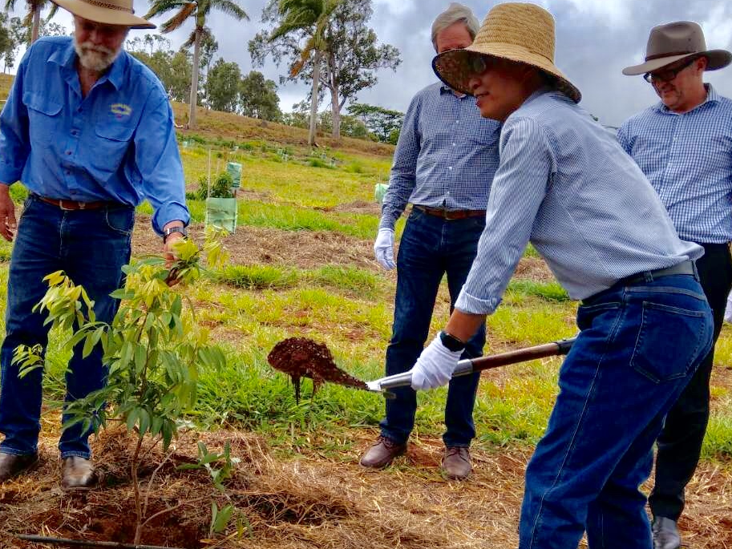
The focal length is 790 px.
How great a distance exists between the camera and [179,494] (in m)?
3.14

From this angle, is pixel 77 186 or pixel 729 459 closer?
pixel 77 186

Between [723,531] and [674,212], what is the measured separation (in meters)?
1.51

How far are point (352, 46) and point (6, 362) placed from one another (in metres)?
44.1

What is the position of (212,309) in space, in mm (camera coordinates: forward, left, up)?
(6697, 1318, -302)

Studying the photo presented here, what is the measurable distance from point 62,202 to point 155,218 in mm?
404

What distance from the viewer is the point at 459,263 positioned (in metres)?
3.74

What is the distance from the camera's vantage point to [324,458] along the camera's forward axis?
402 centimetres

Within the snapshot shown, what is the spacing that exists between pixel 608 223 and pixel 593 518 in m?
0.90

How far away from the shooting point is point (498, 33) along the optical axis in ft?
7.48

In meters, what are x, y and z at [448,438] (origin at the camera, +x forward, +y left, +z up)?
(4.05, -0.42, -0.84)

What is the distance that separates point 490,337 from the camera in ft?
22.4

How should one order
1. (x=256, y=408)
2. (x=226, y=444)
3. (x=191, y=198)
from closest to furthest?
1. (x=226, y=444)
2. (x=256, y=408)
3. (x=191, y=198)

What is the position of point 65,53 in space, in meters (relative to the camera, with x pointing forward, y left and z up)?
(3.16, 1.24, 0.91)

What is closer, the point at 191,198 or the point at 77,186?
the point at 77,186

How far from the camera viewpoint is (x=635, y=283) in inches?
84.6

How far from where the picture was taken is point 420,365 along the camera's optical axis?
8.02 ft

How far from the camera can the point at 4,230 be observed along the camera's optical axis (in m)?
3.37

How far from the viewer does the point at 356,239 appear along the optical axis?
36.4ft

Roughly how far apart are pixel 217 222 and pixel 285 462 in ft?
23.2

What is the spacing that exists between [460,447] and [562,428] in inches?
75.1

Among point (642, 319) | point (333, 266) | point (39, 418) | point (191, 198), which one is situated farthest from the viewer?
point (191, 198)

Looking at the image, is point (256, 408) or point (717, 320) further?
point (256, 408)
